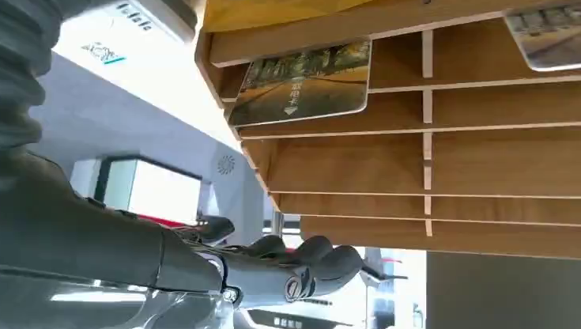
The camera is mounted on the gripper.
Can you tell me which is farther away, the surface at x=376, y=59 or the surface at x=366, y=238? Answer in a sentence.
That would be the surface at x=366, y=238.
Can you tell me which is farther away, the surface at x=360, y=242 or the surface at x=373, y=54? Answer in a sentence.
That would be the surface at x=360, y=242.
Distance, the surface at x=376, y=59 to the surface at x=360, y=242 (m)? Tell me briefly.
Somewhere around 0.144 m.
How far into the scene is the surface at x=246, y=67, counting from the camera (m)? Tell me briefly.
Maybe 0.175 m.
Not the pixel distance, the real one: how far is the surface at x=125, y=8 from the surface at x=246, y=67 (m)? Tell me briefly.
About 0.075 m, straight-line.
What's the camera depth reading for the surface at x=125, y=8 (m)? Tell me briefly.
About 0.178 m from the camera.
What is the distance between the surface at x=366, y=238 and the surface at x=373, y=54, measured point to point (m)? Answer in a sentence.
It comes to 0.142 m.
